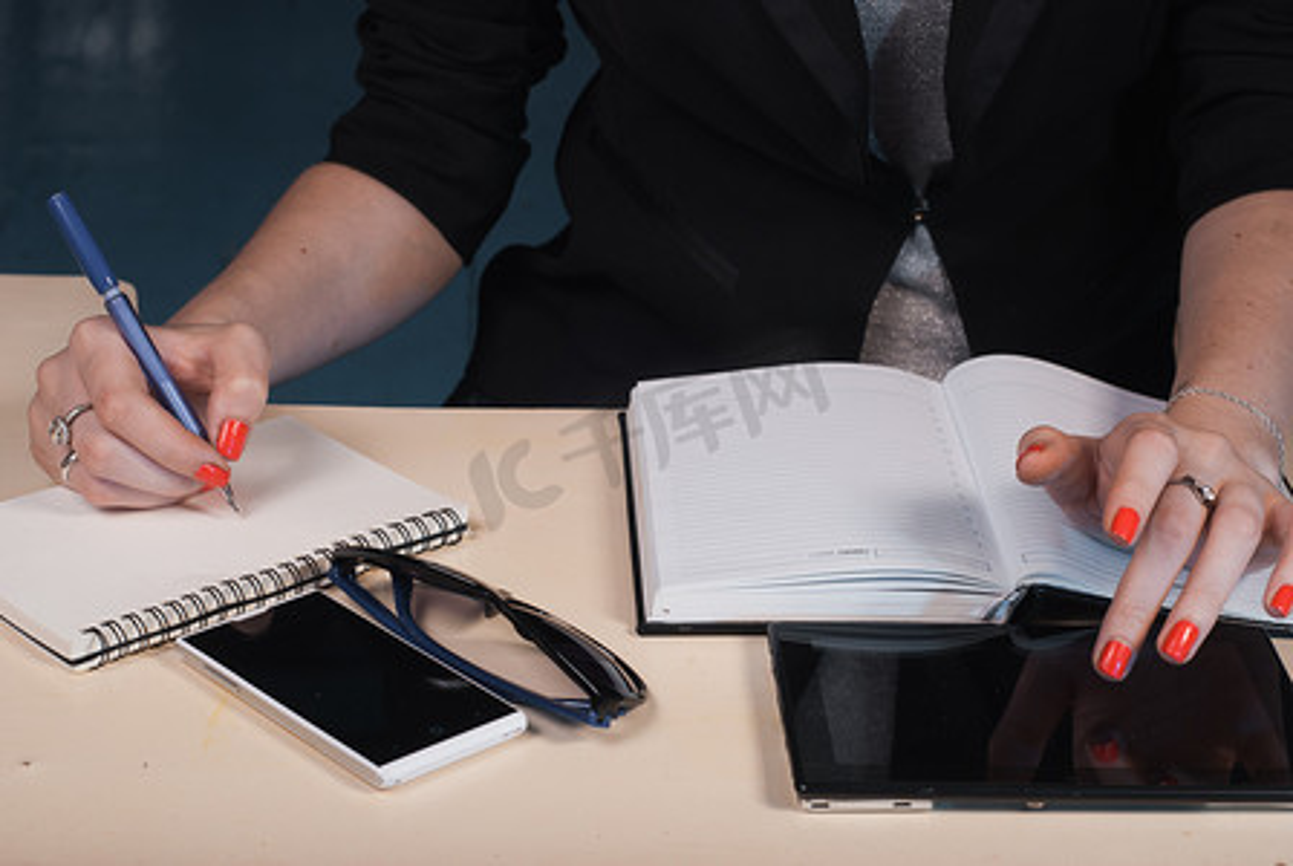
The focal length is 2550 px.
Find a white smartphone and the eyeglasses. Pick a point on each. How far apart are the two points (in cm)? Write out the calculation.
White smartphone: at (353, 688), depth ≈ 92.8 cm
Eyeglasses: at (520, 616), depth ≈ 98.0 cm
Gap in the image plane ≈ 6.3 cm
Depth gap = 98.0 − 92.8 = 5.2 cm
Distance = √(gap in the image plane² + depth gap²) = √(6.3² + 5.2²) = 8.2 cm
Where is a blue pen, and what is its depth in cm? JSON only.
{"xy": [125, 318], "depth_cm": 103.6}
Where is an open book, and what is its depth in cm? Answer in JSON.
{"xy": [861, 495], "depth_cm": 104.4}
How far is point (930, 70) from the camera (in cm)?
128.5
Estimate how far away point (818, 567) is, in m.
0.994
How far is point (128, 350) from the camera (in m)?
1.043
